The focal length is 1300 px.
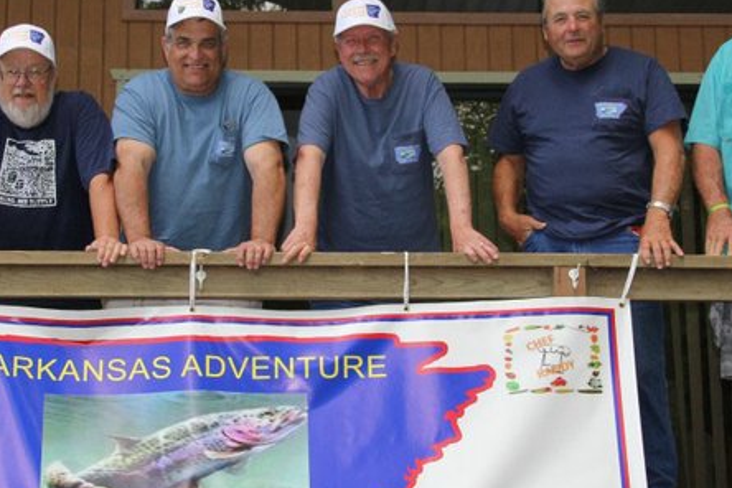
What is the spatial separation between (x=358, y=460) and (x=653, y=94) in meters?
1.64

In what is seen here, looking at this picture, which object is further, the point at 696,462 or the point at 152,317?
the point at 696,462

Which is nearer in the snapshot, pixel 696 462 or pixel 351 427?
pixel 351 427

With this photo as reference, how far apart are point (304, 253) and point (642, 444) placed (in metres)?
1.09

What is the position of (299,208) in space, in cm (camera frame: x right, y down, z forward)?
(-20, -11, 391)

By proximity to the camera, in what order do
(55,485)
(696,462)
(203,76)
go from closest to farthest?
(55,485) < (203,76) < (696,462)

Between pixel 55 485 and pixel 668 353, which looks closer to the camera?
pixel 55 485

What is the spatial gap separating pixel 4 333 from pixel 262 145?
3.28 ft

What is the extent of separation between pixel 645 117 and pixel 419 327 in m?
1.20

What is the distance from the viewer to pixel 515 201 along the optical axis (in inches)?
175

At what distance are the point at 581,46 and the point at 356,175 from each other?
2.78 feet

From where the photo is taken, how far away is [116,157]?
4.05m

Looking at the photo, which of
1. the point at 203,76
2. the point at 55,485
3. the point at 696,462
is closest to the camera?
the point at 55,485

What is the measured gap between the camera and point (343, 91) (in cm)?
423

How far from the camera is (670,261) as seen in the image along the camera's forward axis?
3.77 metres

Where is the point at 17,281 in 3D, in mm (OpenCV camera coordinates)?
(-986, 104, 3646)

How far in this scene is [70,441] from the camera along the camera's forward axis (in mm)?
3460

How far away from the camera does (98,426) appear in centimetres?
348

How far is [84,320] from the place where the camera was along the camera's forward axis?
11.7 ft

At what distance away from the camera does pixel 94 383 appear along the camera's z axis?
11.6 ft

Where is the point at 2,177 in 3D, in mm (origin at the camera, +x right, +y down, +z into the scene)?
(-1152, -212, 4096)

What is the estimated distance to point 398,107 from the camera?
425cm

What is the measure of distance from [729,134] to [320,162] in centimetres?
131
